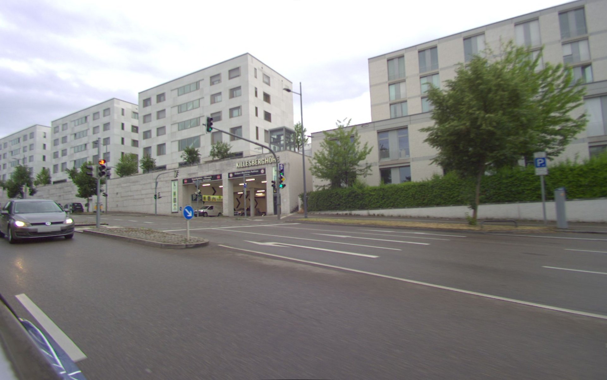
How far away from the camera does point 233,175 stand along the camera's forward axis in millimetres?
39416

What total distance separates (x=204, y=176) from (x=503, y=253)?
127 ft

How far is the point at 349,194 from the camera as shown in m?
25.9

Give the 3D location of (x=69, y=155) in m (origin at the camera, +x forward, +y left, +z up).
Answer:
(70.45, 51.20, 7.23)

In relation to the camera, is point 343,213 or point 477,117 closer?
point 477,117

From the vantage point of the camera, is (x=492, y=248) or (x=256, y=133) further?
(x=256, y=133)

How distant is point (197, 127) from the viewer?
50.4 m

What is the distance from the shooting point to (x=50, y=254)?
27.4 ft

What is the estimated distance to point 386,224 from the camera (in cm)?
1688

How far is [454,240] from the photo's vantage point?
10.5 metres

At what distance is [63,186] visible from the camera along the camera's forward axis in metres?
61.3

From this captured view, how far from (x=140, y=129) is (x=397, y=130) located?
47.6 m

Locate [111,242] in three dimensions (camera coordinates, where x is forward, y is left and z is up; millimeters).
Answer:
(10409, 6175, -1711)

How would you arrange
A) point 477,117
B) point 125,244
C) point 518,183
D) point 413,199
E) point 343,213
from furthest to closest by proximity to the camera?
point 343,213, point 413,199, point 518,183, point 477,117, point 125,244

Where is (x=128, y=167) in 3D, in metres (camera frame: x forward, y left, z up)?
(52.10, 28.16, 3.41)

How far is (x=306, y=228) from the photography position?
16437mm

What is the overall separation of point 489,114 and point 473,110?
64cm

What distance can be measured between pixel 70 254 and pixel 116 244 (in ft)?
5.70

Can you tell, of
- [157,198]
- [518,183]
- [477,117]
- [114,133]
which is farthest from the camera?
[114,133]

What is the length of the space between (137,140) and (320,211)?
53.5m

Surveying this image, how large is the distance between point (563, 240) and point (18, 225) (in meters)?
18.7

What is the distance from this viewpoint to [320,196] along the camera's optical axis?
2805 cm

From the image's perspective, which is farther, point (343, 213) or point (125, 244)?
point (343, 213)
